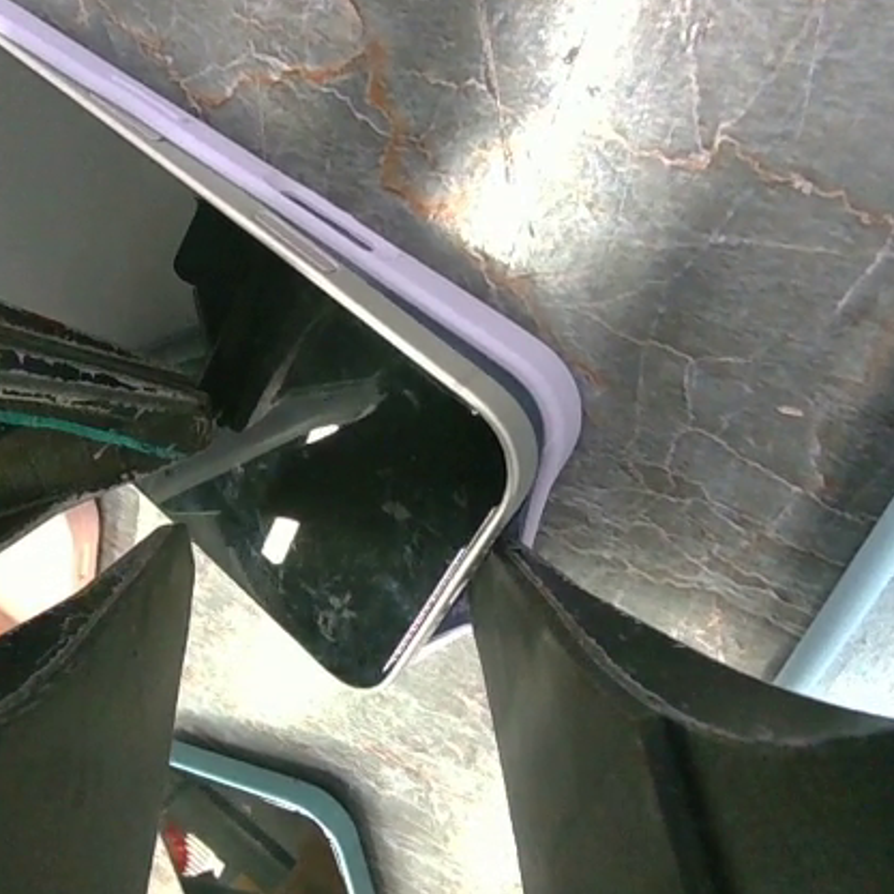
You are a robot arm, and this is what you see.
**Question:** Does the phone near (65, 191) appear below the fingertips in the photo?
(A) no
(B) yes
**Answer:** A

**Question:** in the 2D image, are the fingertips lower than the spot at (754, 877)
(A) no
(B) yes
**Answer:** A

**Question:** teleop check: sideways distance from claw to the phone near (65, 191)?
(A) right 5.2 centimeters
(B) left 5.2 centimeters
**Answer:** B

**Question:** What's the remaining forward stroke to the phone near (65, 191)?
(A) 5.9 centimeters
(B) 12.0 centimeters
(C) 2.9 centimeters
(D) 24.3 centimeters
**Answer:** A

